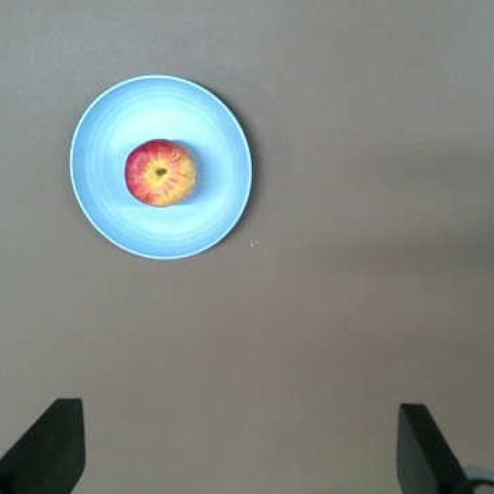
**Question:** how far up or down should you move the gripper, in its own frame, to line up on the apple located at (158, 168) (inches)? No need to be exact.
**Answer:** up: 4 in

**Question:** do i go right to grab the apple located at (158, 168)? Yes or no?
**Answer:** no

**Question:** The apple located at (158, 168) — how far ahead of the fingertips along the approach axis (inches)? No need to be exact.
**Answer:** around 15 in

